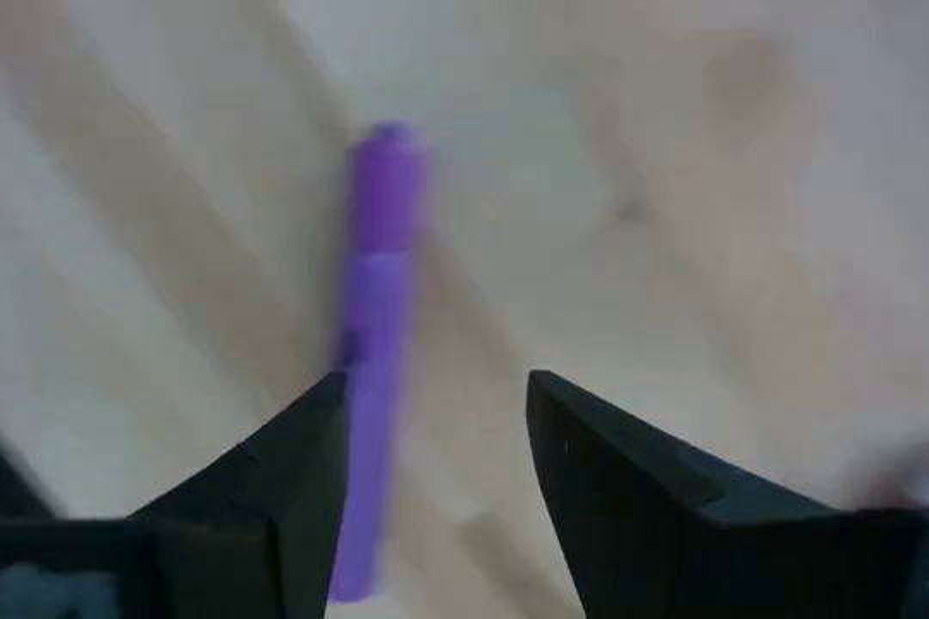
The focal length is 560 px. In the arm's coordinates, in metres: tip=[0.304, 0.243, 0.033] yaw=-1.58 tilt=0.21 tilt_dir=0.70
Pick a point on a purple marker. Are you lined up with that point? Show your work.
Purple marker: at (370, 344)
Spot straight below the gripper: (458, 339)
Gap right in the image ≈ -0.021 m
Gap up in the image ≈ 0.003 m
Image right, in the arm's axes = (cos(yaw), sin(yaw)) = (cos(-1.58), sin(-1.58)) = (-0.009, -1.000)
Image up, in the arm's axes = (-sin(yaw), cos(yaw)) = (1.000, -0.009)
Move = gap right · image right + gap up · image up = -0.021 · (-0.009, -1.000) + 0.003 · (1.000, -0.009) = (0.003, 0.021) m
Target = tip + move = (0.304, 0.243) + (0.003, 0.021) = (0.307, 0.264) m
Length of the move = √(0.003² + 0.021²) = 0.021 m
Lined up (within 0.02 m)? 0.021 ≥ 0.02, so no
